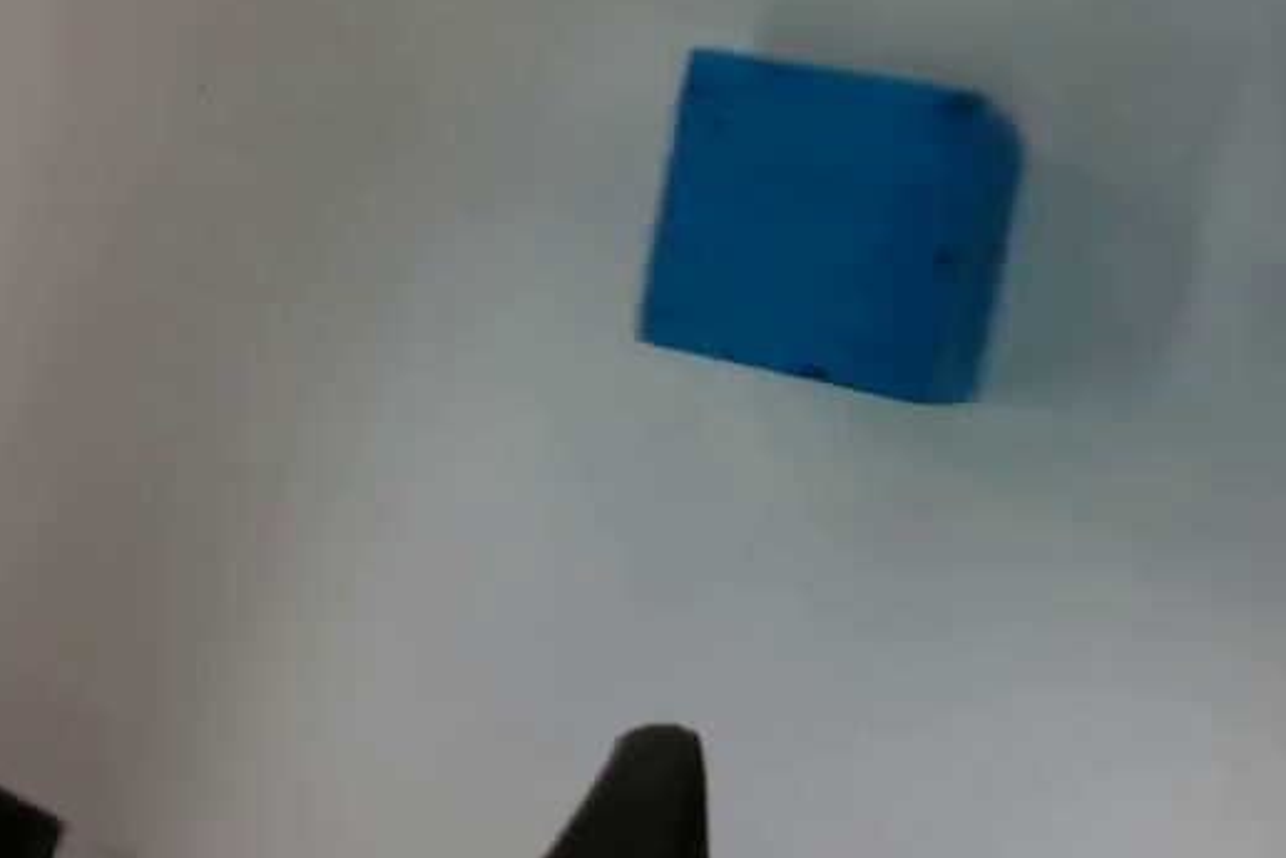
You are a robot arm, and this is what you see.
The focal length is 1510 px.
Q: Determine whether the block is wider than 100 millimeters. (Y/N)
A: N
